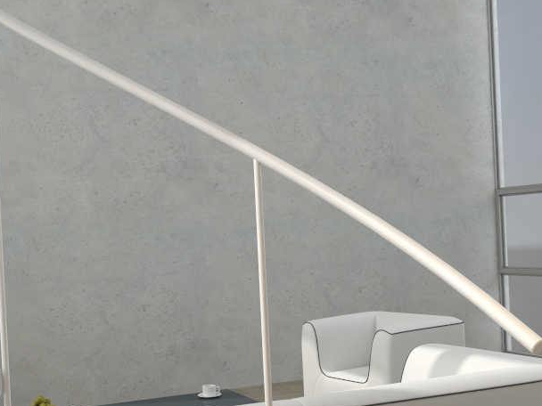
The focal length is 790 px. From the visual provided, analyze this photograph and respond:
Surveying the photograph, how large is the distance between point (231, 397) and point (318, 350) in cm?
95

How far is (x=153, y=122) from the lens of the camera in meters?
6.40

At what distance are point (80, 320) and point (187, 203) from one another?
1.29 metres

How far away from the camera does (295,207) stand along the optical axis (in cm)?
695

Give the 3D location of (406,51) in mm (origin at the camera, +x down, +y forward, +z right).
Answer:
(-1406, 7566, 1254)

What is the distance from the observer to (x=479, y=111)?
792cm

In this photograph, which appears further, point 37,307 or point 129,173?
point 129,173

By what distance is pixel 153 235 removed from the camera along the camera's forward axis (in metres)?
6.34

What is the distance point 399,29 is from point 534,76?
1.30m

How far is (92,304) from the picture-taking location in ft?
19.9

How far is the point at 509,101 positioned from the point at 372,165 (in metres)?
1.57

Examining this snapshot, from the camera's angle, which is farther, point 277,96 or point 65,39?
point 277,96

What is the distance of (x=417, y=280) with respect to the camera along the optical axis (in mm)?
7490

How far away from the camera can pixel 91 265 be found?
20.0ft

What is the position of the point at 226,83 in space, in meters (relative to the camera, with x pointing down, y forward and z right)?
(-1.01, 6.72, -0.38)

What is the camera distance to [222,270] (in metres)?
6.60

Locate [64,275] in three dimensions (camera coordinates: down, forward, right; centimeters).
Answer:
(56, 600, -160)

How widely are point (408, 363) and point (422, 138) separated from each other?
3.98 meters

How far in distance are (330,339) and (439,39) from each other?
12.2 ft

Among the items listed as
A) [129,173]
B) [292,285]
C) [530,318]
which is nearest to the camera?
[129,173]

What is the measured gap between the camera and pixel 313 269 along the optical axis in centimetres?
699

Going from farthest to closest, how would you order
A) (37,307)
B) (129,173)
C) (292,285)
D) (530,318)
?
(530,318) → (292,285) → (129,173) → (37,307)

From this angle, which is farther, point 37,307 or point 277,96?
point 277,96
